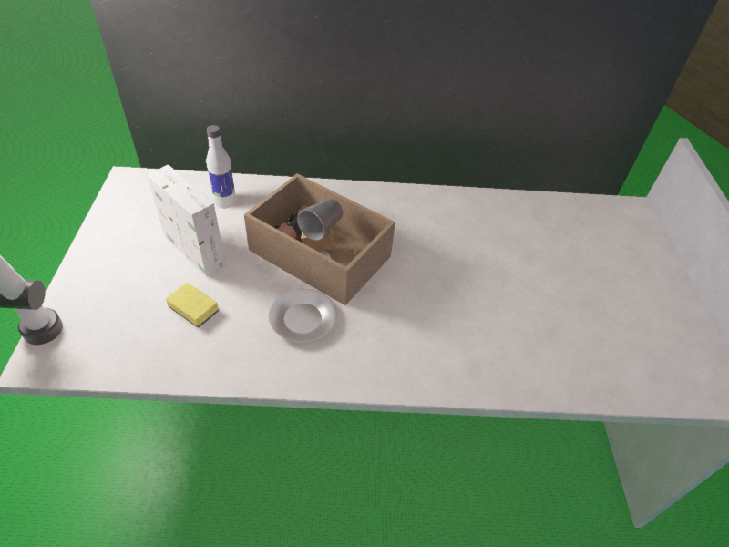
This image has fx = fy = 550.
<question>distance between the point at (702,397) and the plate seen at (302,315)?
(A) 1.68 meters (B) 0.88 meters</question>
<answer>B</answer>
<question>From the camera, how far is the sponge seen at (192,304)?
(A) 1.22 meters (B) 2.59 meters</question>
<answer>A</answer>
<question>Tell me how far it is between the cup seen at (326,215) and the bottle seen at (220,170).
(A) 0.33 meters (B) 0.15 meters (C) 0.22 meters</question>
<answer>A</answer>
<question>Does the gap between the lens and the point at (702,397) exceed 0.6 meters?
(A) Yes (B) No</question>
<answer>A</answer>
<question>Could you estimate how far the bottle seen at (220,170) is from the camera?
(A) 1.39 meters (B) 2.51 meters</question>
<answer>A</answer>
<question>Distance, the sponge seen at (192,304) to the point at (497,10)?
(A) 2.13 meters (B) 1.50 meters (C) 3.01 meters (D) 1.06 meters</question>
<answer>D</answer>
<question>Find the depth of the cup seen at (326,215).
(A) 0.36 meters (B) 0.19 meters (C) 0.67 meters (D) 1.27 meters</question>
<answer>D</answer>
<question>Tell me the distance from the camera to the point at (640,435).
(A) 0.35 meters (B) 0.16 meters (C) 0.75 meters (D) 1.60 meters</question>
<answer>D</answer>
